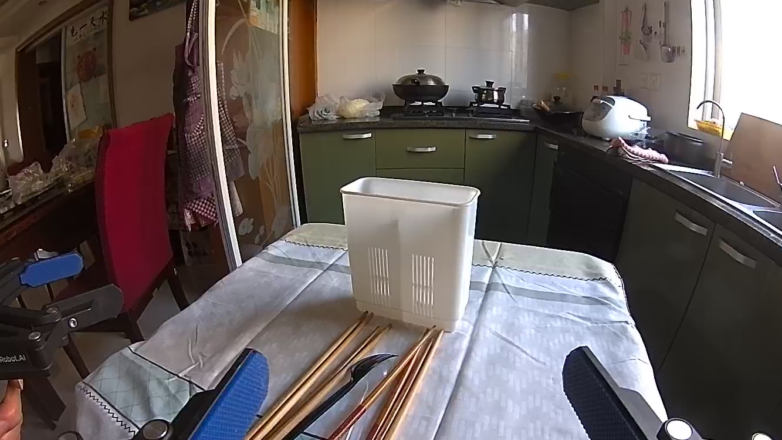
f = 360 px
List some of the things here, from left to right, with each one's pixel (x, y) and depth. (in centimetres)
1. red chair: [136, 252]; 95.2 cm
2. white plastic container: [410, 242]; 37.4 cm
3. gas stove: [411, 111]; 197.0 cm
4. black cooking pot: [420, 86]; 181.4 cm
5. black cooking pot: [488, 94]; 192.2 cm
6. white rice cooker: [610, 117]; 133.7 cm

